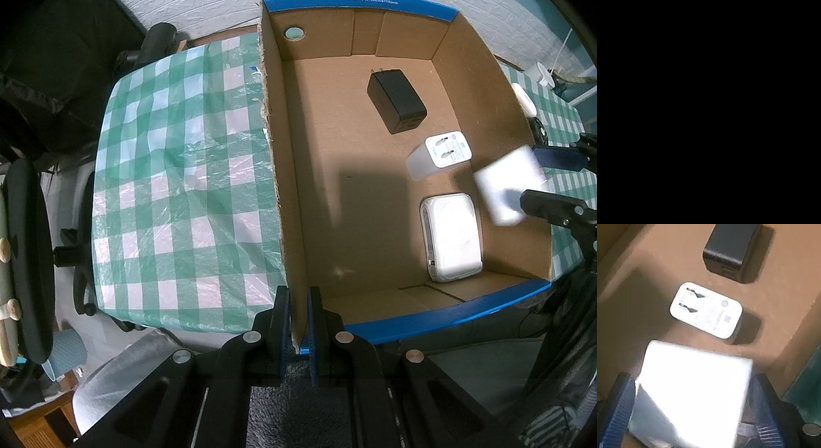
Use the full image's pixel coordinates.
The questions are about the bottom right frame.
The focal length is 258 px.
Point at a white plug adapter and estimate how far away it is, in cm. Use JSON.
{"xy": [706, 312], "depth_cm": 18.8}
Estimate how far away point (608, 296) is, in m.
0.270
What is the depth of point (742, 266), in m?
0.214
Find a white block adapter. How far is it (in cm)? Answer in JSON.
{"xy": [691, 398], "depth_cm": 9.8}
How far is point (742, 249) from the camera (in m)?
0.211
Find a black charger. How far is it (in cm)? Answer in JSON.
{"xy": [733, 241], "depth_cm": 21.4}
